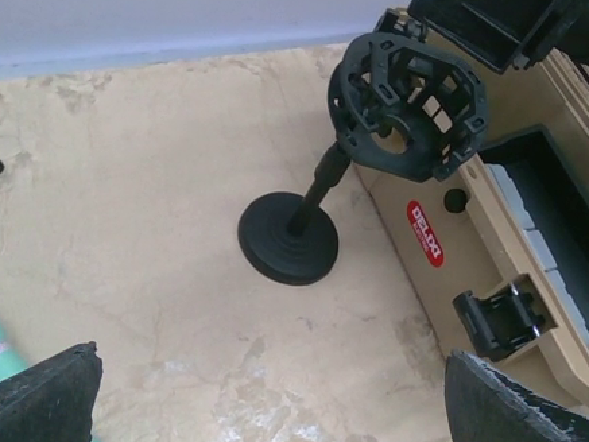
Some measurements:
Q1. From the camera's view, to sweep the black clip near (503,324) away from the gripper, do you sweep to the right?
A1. Yes

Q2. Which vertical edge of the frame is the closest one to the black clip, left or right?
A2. Right

